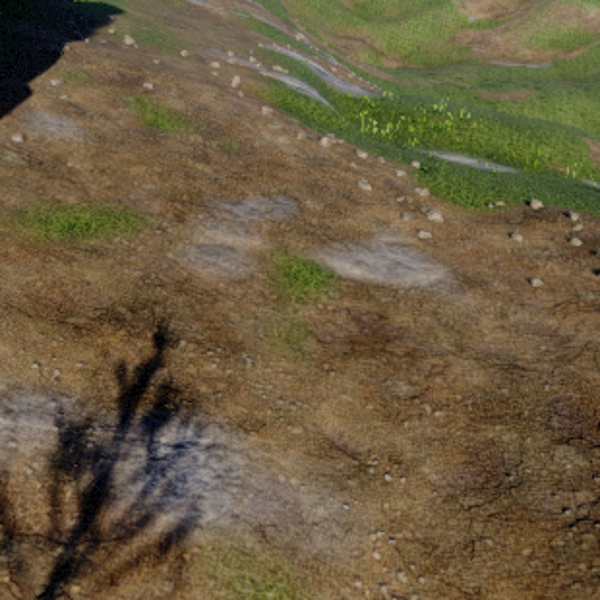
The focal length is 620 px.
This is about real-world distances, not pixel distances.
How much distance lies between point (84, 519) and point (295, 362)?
2.96 meters

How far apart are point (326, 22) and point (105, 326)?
51108 mm

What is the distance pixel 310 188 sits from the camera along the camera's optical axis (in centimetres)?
1124

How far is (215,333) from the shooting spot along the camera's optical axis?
299 inches

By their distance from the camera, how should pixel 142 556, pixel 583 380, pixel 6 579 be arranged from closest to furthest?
1. pixel 6 579
2. pixel 142 556
3. pixel 583 380

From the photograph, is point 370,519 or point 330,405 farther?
point 330,405

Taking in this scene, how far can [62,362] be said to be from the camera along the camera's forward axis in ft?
21.5

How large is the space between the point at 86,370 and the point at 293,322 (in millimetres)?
2687

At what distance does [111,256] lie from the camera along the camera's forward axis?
816cm

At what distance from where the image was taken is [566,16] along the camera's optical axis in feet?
176

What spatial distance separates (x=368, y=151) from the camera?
1370 centimetres

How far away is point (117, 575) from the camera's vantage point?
203 inches

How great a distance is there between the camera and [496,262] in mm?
10396

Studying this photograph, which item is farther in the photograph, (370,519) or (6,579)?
(370,519)

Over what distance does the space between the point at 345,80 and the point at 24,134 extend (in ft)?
57.2

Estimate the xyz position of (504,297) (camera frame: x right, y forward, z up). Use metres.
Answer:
(3.09, 9.44, 0.09)

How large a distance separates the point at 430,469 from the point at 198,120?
8493 mm

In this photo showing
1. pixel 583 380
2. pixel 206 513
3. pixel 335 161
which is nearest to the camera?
pixel 206 513

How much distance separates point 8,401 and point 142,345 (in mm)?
1558

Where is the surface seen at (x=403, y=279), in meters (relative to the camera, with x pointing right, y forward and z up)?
(1.58, 9.52, 0.36)

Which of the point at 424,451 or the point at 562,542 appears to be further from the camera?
the point at 424,451

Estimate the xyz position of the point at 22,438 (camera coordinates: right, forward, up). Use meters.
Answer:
(-2.52, 5.75, -1.22)

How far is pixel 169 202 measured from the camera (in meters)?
9.59
